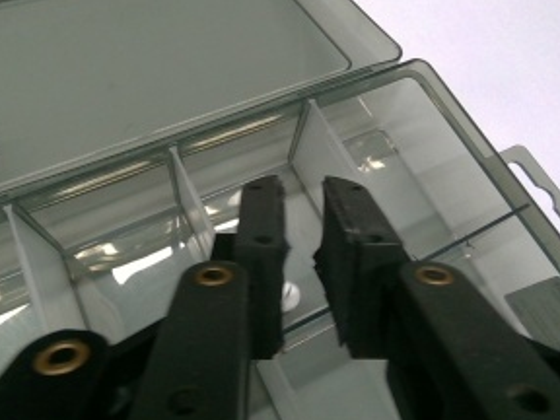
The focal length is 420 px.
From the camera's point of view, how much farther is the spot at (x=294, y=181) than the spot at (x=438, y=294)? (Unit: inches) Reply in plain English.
Taking the spot at (x=438, y=294) as the reference, the spot at (x=294, y=181) is farther away by 4 inches.
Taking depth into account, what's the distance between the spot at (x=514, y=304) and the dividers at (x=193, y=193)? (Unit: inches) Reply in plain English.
A string stretched from the spot at (x=514, y=304) to the dividers at (x=193, y=193) would measure 5 inches.
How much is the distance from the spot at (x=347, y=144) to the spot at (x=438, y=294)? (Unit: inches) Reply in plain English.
The distance from the spot at (x=347, y=144) to the spot at (x=438, y=294) is 5 inches.
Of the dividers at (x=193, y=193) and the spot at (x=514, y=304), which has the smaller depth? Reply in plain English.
In the comparison between the dividers at (x=193, y=193) and the spot at (x=514, y=304), the closer to the camera is the dividers at (x=193, y=193).
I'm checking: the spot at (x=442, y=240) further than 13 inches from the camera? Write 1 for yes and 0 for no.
0
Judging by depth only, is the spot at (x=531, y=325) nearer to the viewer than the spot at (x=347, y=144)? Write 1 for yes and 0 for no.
1
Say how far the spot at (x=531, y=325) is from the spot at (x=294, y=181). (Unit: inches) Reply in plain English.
A string stretched from the spot at (x=531, y=325) to the spot at (x=294, y=181) would measure 4 inches.
